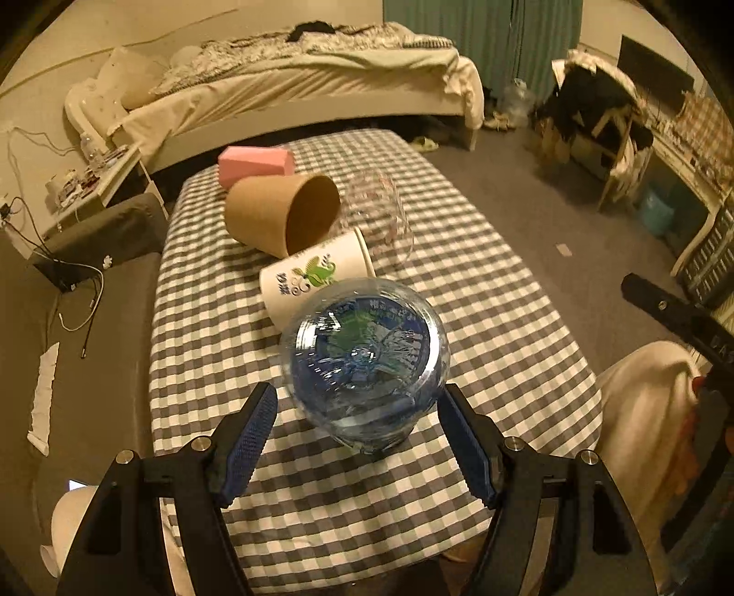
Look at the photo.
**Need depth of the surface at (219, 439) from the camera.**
71 mm.

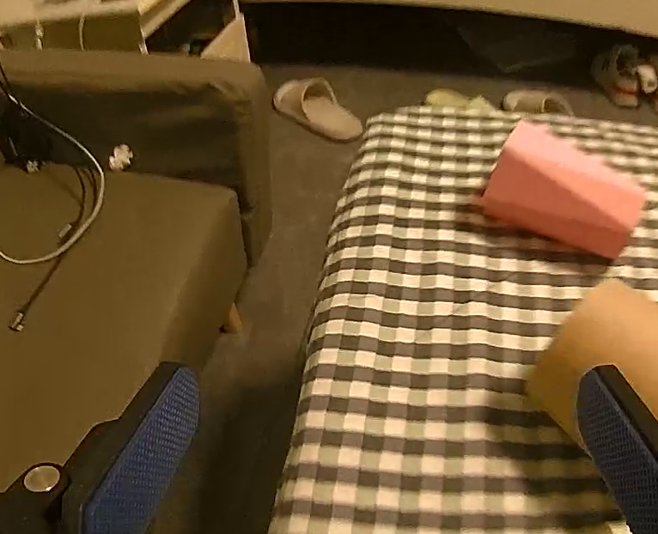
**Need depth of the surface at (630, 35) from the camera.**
1270 mm.

